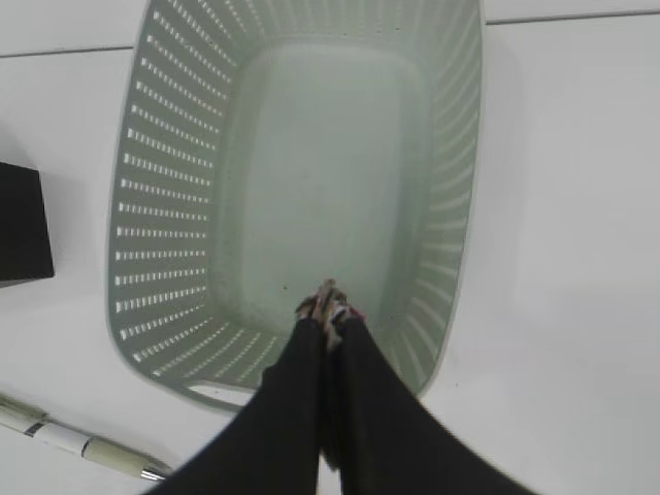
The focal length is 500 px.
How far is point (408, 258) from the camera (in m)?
0.29
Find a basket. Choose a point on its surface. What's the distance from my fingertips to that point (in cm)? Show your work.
Where the fingertips would meet: pixel (326, 333), depth ≈ 12.1 cm
Basket: pixel (299, 136), depth ≈ 31.0 cm
Forward = object depth - fingertip depth = 31.0 - 12.1 = 18.9 cm
Right of the fingertips ≈ -1.9 cm
Down from the fingertips ≈ -8.1 cm
Distance = sqrt(forward^2 + right^2 + down^2) = sqrt(18.9^2 + (-1.9)^2 + (-8.1)^2) = 20.7 cm
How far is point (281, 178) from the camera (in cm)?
31.0
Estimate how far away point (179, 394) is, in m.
0.21
